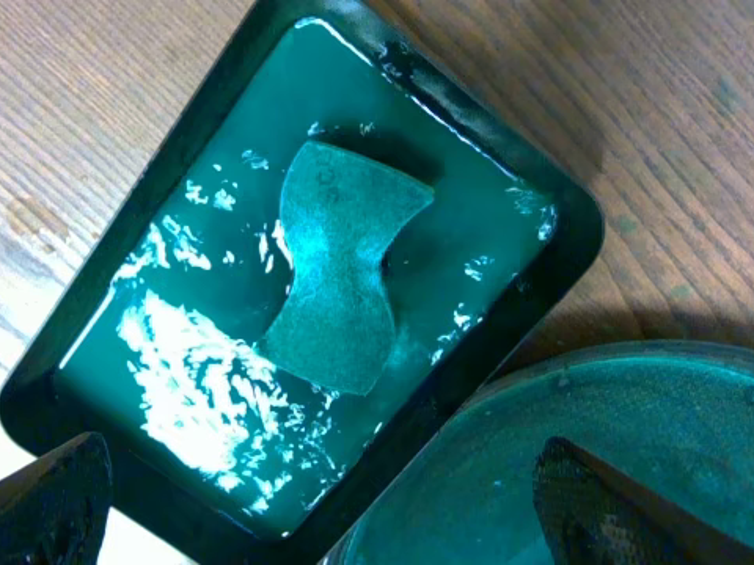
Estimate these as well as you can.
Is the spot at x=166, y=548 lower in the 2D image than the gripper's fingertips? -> Yep.
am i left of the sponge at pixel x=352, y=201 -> Yep
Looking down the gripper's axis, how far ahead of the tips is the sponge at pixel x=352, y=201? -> That'd be 163 mm.
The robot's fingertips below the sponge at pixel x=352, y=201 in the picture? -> Yep.
